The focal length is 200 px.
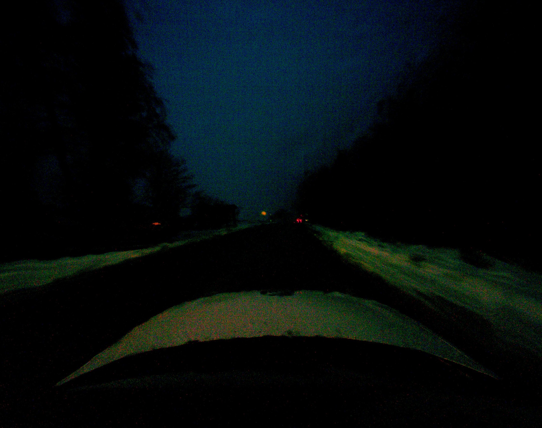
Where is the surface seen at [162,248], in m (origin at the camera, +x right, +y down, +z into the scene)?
(-4.95, 1.55, 8.91)

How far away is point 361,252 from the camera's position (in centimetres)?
693

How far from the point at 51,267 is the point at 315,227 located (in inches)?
706

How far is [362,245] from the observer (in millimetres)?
8452

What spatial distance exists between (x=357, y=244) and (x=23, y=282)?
10297 millimetres

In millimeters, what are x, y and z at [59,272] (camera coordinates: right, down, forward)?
(-5561, 1520, 5240)

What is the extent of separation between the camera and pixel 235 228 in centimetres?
2219

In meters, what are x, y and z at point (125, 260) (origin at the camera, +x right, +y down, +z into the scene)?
(-4.92, 1.55, 6.67)

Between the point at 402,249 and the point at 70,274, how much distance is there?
944 centimetres

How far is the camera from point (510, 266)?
4.32 metres

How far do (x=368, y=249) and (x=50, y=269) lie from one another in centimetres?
998

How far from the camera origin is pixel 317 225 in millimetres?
22908

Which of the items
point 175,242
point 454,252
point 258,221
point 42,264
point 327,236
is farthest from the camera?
point 258,221

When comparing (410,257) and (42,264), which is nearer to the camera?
(410,257)

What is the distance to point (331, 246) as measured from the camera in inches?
332

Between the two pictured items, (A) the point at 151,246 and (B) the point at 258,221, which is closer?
(A) the point at 151,246

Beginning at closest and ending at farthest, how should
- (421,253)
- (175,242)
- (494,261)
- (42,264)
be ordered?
(494,261), (421,253), (42,264), (175,242)

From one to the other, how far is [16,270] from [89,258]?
1.58m

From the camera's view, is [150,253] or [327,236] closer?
[150,253]

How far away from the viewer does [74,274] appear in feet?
17.3

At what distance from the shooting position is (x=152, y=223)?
35.5 feet

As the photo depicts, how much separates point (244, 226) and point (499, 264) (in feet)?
78.5

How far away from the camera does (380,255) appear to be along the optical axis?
6409mm
